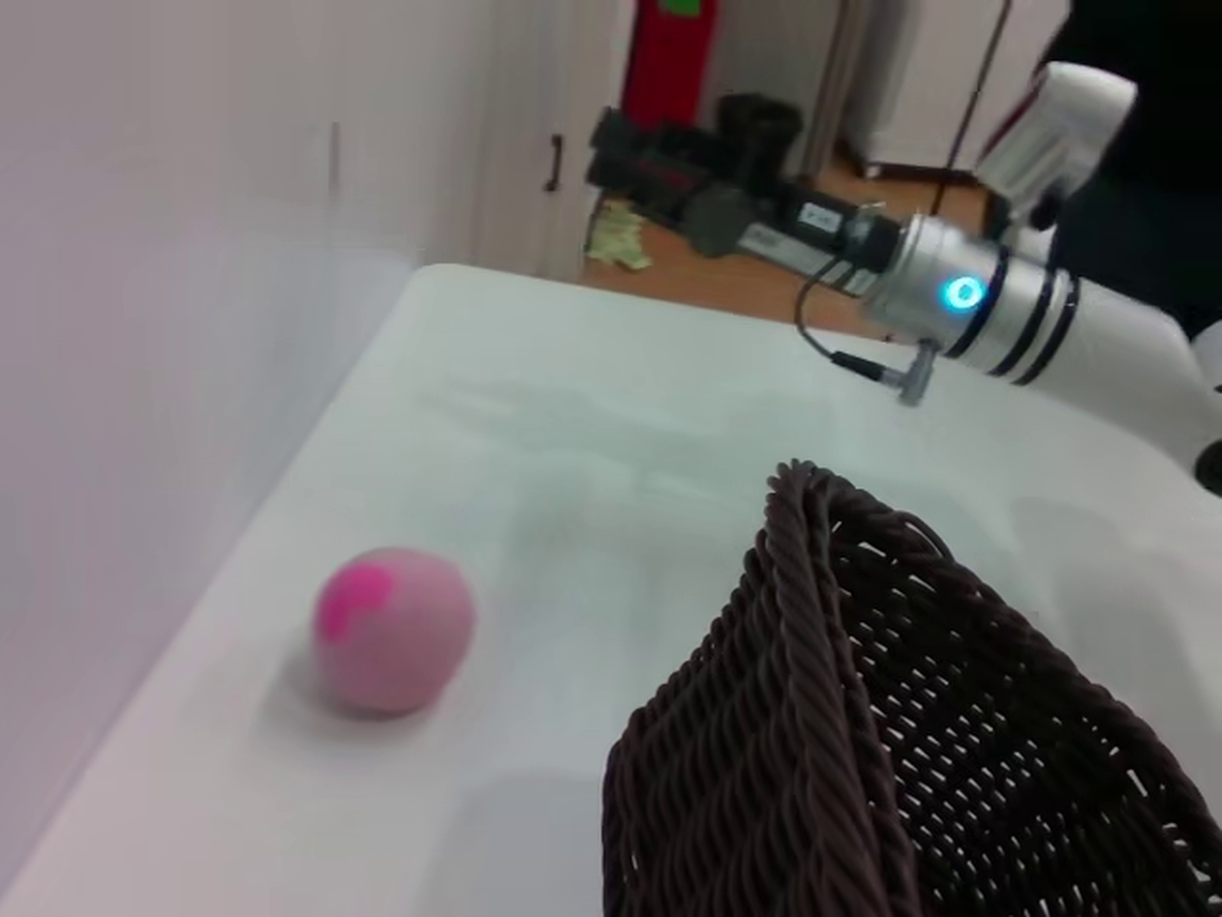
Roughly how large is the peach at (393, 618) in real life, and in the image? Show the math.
Actual size ≈ 6.6 cm
Edge pixels: (380, 716), (403, 549)
Size in pixels = sqrt((403 - 380)^2 + (716 - 549)^2) = 169 px
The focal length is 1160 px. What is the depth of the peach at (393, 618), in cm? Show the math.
Distance = focal length * actual size / size in pixels = 1160 * 6.6 / 169 = 45.3 cm
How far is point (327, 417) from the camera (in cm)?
64.5
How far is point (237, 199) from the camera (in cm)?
46.6
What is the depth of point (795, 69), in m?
2.73
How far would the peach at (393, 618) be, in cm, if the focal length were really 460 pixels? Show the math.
Distance = focal length * actual size / size in pixels = 460 * 6.6 / 169 = 18.0 cm
